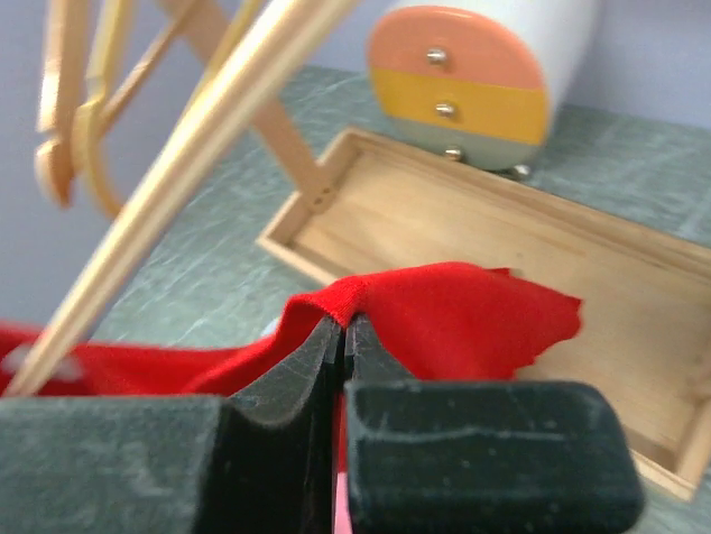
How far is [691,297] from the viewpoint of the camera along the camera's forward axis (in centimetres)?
46.4

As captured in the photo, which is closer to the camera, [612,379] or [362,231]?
[612,379]

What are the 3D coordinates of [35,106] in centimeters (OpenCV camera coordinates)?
(-44.0, -22.1, 60.8)

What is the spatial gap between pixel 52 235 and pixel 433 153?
1.936 ft

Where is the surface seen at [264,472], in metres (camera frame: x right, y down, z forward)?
(-0.008, 0.017, 0.036)

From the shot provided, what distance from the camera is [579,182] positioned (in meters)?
0.574

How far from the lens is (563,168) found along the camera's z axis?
591 millimetres

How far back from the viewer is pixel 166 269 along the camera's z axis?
76.0cm

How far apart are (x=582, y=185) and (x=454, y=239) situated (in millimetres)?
181

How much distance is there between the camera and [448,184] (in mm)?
625

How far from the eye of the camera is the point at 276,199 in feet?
2.440

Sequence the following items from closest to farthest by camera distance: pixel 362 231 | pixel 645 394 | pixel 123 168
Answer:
pixel 645 394 < pixel 362 231 < pixel 123 168

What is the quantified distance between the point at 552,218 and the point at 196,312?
533 mm

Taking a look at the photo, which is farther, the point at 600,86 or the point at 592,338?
the point at 600,86

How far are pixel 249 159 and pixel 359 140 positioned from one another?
0.236 meters

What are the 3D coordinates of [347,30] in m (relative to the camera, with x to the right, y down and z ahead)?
(-0.014, -0.404, 0.747)

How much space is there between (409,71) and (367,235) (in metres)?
0.231

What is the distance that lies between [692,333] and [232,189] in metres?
0.700

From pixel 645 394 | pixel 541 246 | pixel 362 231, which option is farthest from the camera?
pixel 362 231

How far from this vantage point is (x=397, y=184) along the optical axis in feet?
2.175

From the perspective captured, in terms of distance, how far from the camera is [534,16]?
0.424m

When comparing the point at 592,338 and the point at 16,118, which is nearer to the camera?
the point at 592,338

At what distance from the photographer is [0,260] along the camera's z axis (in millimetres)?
639
